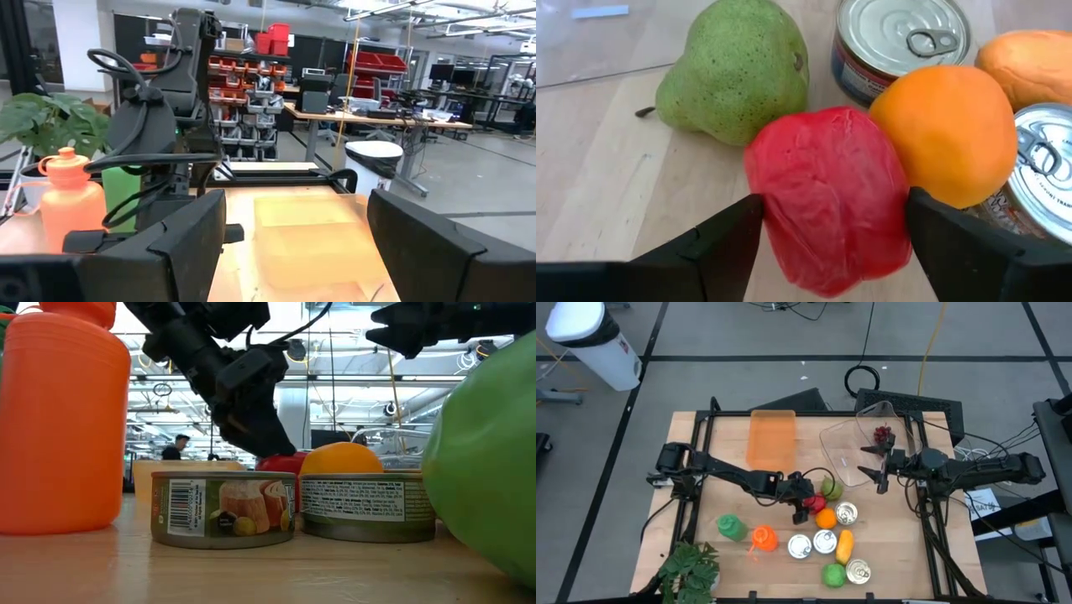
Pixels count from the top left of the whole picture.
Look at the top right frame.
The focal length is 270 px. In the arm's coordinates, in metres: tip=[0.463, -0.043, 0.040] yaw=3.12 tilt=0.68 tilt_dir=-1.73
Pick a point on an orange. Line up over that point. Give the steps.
Orange: pixel (947, 134)
Going straight down, the gripper lands at: (831, 200)
Error right in the image ≈ 0.043 m
Error up in the image ≈ 0.024 m
Image right, in the arm's axes = (cos(yaw), sin(yaw)) = (cos(3.12), sin(3.12)) = (-1.000, 0.022)
Image up, in the arm's axes = (-sin(yaw), cos(yaw)) = (-0.022, -1.000)
Move = error right × image right + error up × image up = 0.043 × (-1.000, 0.022) + 0.024 × (-0.022, -1.000) = (-0.044, -0.023) m
New position = tip + move = (0.463, -0.043) + (-0.044, -0.023) = (0.419, -0.066) m
Length of the move = √((-0.044)² + (-0.023)²) = 0.050 m
Already lined up (within 0.02 m)? 0.050 ≥ 0.02, so no
